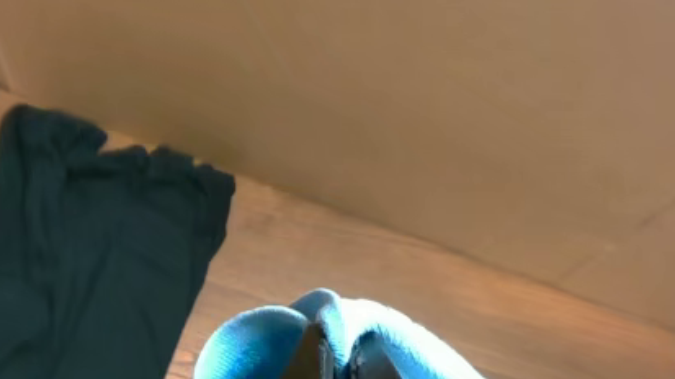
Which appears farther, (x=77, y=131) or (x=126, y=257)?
(x=77, y=131)

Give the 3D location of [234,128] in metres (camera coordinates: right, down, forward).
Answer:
(-0.128, -0.077, 0.659)

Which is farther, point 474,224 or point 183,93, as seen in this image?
point 474,224

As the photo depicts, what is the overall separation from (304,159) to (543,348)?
417 mm

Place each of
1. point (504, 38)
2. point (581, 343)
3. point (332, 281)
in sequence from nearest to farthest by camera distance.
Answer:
point (504, 38) < point (332, 281) < point (581, 343)

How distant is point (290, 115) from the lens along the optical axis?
0.62m

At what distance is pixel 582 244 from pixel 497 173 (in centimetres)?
18.2

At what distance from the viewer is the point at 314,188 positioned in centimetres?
72.7

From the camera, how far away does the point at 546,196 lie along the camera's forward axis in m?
0.64

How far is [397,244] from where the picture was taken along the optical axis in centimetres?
76.2

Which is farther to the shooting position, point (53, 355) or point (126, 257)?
point (126, 257)

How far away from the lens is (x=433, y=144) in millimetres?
606

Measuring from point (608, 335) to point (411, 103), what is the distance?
19.45 inches

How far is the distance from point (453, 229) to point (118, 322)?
43.4cm

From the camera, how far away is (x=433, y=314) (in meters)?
0.71

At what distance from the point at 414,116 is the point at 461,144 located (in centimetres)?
6.6

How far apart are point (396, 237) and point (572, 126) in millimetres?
308

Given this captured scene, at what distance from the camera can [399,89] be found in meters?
0.55

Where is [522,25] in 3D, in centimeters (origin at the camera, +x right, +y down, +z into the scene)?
(16.2, -14.4, 45.6)

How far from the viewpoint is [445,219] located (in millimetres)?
718

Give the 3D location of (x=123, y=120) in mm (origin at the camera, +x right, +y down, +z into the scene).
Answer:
(-281, -92, 696)

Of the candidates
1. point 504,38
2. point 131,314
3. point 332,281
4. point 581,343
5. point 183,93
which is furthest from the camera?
point 581,343

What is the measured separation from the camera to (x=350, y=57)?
20.80 inches
